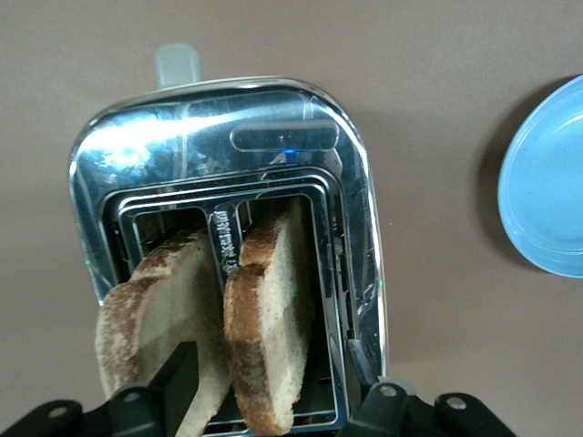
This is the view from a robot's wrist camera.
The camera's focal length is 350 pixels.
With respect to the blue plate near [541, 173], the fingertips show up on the left side of the frame.
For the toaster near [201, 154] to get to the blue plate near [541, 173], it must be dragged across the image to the right.
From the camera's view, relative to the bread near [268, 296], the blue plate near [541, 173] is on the right.
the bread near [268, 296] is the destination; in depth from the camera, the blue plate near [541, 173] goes closer
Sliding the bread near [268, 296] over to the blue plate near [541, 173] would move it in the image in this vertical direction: up.
